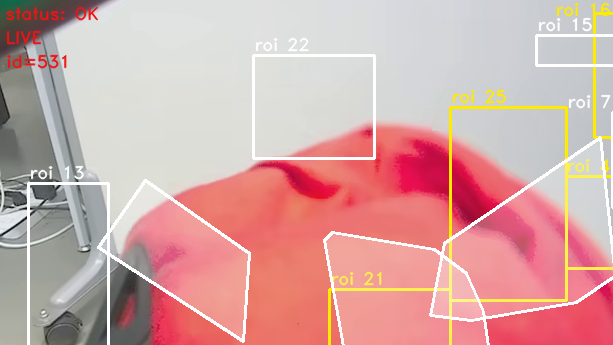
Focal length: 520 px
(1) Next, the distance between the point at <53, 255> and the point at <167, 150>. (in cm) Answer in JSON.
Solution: {"answer_cm": 49}
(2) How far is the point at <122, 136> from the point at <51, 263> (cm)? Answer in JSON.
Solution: {"answer_cm": 42}
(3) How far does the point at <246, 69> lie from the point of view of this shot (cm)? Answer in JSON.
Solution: {"answer_cm": 66}
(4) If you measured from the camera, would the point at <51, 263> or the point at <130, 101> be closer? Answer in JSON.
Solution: {"answer": "point at <130, 101>"}
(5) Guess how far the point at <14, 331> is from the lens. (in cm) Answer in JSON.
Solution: {"answer_cm": 79}
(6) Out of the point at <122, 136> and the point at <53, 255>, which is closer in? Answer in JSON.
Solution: {"answer": "point at <122, 136>"}
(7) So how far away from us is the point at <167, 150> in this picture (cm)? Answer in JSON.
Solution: {"answer_cm": 75}
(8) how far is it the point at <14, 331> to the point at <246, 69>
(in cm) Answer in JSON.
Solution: {"answer_cm": 61}
